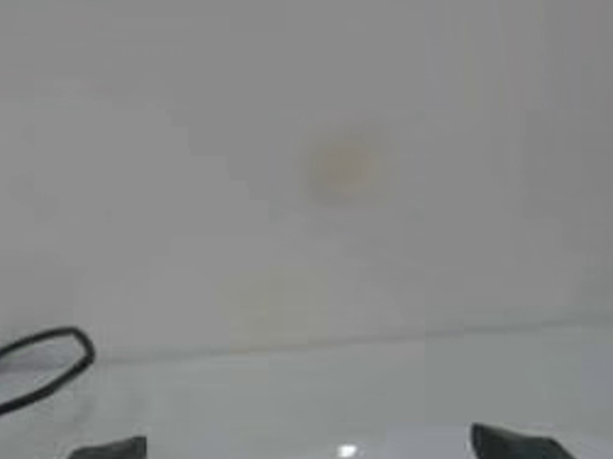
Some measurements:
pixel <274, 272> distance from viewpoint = 61.9 cm
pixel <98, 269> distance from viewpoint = 62.0 cm
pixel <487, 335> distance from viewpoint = 61.8 cm
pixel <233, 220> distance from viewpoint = 60.9 cm
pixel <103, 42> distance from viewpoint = 57.7 cm
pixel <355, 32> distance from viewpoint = 57.4 cm
